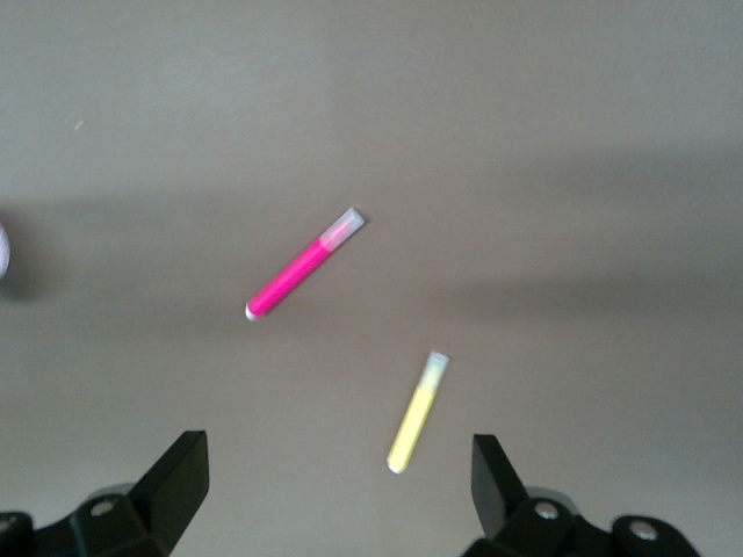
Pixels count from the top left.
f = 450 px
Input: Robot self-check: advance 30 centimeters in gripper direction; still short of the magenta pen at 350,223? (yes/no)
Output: no
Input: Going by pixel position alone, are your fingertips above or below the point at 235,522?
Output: above
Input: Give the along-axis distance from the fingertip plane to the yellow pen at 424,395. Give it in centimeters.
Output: roughly 22.9 centimeters
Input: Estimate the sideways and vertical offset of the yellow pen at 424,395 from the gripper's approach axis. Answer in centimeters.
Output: right: 5.7 centimeters, down: 7.0 centimeters
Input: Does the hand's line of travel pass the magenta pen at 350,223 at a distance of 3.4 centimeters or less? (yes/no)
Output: no
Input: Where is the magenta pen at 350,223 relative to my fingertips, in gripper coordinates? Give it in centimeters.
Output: left: 0.6 centimeters, up: 8.2 centimeters, forward: 20.0 centimeters
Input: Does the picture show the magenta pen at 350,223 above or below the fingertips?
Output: above
